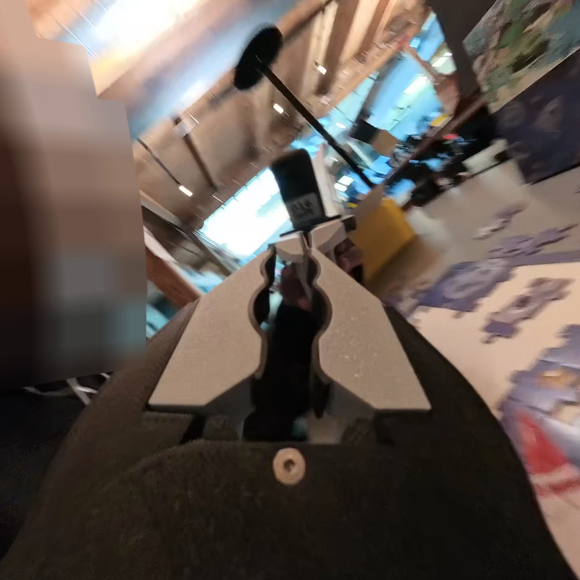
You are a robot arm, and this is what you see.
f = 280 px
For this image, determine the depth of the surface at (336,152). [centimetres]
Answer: 168.4
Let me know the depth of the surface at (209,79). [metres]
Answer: 2.575
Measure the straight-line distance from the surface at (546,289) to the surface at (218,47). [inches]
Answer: 124.8
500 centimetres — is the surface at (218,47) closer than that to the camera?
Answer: Yep.
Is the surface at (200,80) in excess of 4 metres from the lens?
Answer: Nope.
